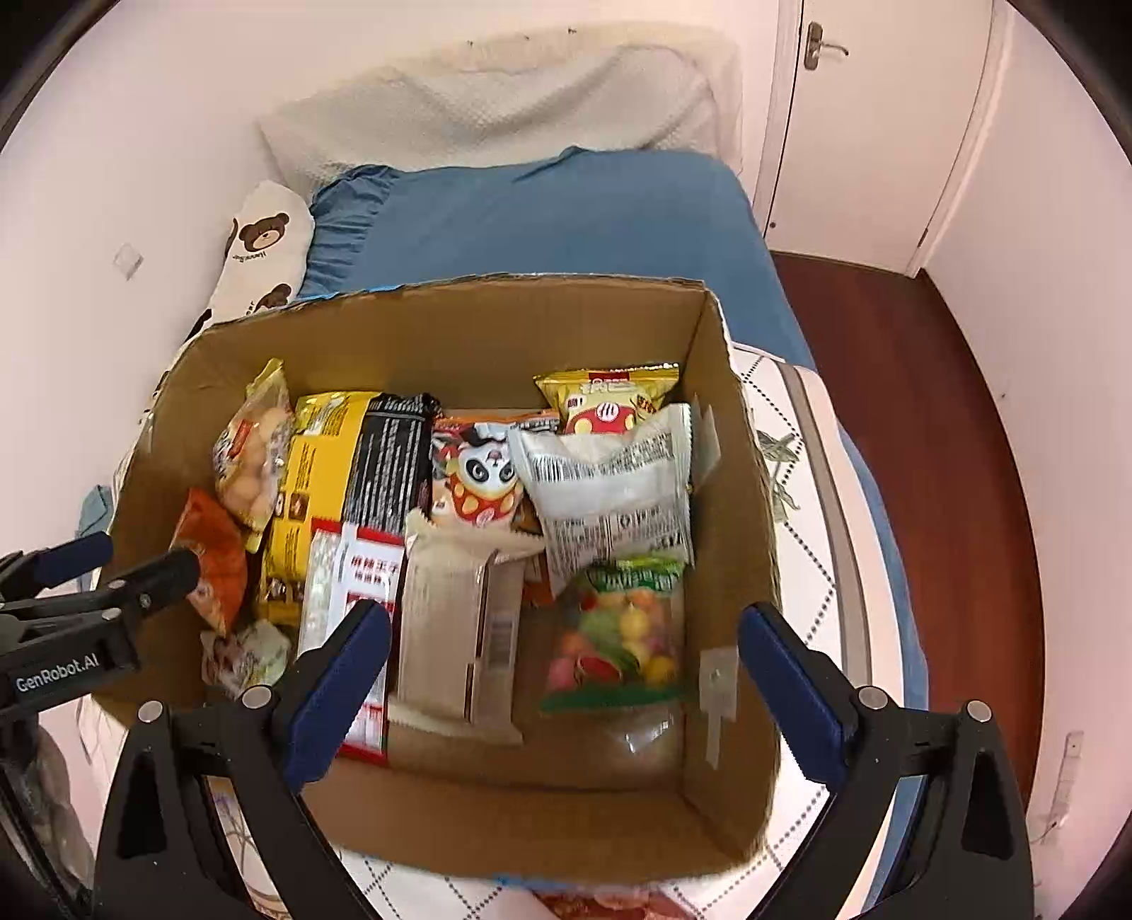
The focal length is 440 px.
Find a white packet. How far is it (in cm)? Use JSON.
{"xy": [610, 496], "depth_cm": 18.5}
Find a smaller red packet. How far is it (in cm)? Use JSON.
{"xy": [206, 529], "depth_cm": 17.5}
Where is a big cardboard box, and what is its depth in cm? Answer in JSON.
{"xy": [453, 806], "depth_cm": 15.1}
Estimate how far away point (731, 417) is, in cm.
17.2
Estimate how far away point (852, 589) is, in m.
0.206
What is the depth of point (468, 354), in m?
0.237
